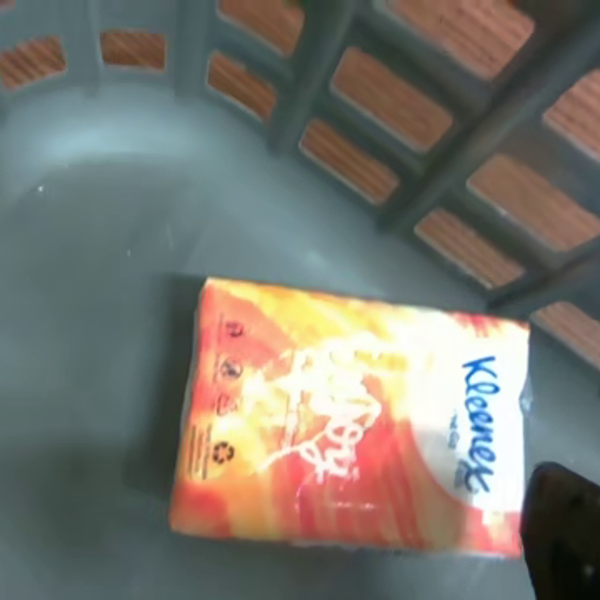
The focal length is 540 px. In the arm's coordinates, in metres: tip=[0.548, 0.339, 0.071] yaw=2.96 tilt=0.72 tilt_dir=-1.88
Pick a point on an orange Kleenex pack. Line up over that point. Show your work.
Orange Kleenex pack: at (354, 419)
Where the gripper would land: (221, 490)
Gap right in the picture ≈ 0.025 m
Gap up in the picture ≈ 0.014 m
Picture right, in the arm's axes = (cos(yaw), sin(yaw)) = (cos(2.96), sin(2.96)) = (-0.984, 0.181)
Picture up, in the arm's axes = (-sin(yaw), cos(yaw)) = (-0.181, -0.984)
Move = gap right × picture right + gap up × picture up = 0.025 × (-0.984, 0.181) + 0.014 × (-0.181, -0.984) = (-0.027, -0.009) m
Target = tip + move = (0.548, 0.339) + (-0.027, -0.009) = (0.521, 0.330) m
Length of the move = √((-0.027)² + (-0.009)²) = 0.028 m
Already lined up (within 0.02 m)? 0.028 ≥ 0.02, so no
